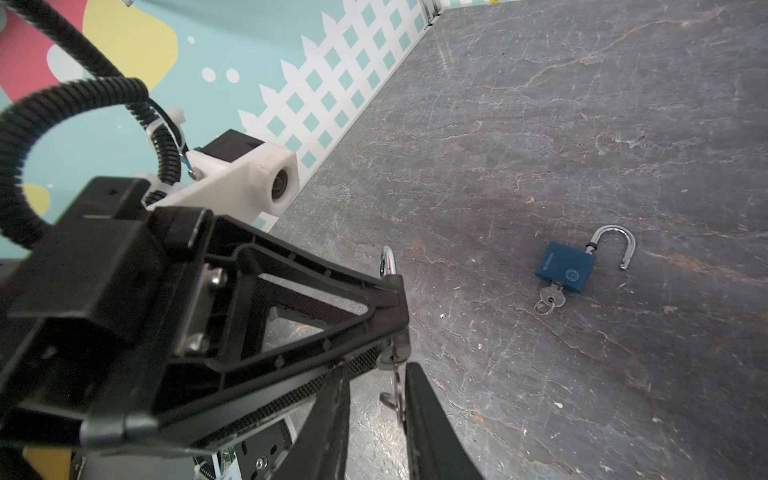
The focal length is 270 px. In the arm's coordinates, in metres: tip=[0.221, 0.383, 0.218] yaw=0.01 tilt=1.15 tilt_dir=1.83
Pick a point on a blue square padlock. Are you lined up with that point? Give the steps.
Blue square padlock: at (566, 262)
Where the gripper would land if lowered vertically: (487, 412)
Error right in the picture: about 0.101 m
Error up in the picture: about 0.106 m
Picture right, in the arm's axes = (cos(yaw), sin(yaw)) = (cos(0.01), sin(0.01)) = (1.000, 0.010)
Picture up, in the arm's axes = (-sin(yaw), cos(yaw)) = (-0.010, 1.000)
Move = error right * picture right + error up * picture up = 0.101 * (1.000, 0.010) + 0.106 * (-0.010, 1.000) = (0.100, 0.107) m
New position = tip + move = (0.221, 0.383) + (0.100, 0.107) = (0.321, 0.490) m
Distance to move = sqrt(0.100^2 + 0.107^2) = 0.146 m
Lined up (within 0.02 m)? 0.146 >= 0.02, so no
